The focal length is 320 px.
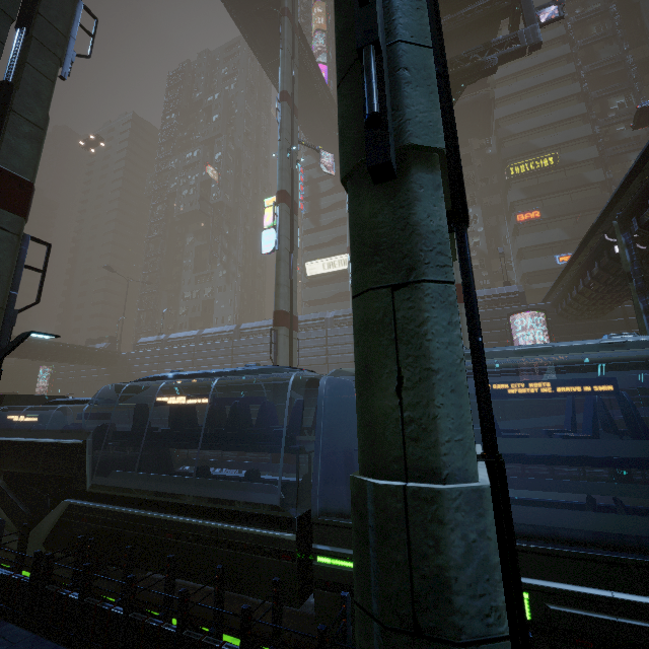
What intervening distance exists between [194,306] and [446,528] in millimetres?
65971

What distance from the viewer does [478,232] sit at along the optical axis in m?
40.5

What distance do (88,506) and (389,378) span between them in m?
9.76

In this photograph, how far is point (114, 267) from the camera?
78312 millimetres

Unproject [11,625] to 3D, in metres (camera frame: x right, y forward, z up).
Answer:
(-6.16, 6.39, -5.92)

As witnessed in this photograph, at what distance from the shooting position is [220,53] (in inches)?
3014

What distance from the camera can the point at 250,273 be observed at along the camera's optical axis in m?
66.0

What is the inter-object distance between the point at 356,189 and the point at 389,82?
765mm

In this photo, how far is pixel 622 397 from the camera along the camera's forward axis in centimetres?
509

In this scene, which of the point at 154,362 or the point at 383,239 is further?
the point at 154,362

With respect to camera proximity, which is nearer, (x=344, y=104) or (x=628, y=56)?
(x=344, y=104)

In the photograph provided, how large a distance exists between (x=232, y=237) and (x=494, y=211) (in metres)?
44.3

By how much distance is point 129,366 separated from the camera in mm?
44562

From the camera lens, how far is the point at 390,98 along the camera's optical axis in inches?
88.7

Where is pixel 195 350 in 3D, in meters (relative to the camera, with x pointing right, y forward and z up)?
(-16.07, 40.34, -3.21)

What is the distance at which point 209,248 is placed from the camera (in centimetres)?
6022

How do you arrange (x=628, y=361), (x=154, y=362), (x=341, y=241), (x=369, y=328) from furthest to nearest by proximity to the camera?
(x=341, y=241), (x=154, y=362), (x=628, y=361), (x=369, y=328)

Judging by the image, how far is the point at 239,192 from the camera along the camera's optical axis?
63.9 meters

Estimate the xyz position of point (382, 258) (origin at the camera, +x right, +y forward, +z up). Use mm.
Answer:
(373, 2078, 425)

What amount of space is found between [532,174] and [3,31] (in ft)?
149

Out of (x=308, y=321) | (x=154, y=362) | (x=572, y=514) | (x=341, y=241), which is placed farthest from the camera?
(x=341, y=241)

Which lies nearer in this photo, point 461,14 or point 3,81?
point 3,81

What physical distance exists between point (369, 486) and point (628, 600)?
16.4 ft
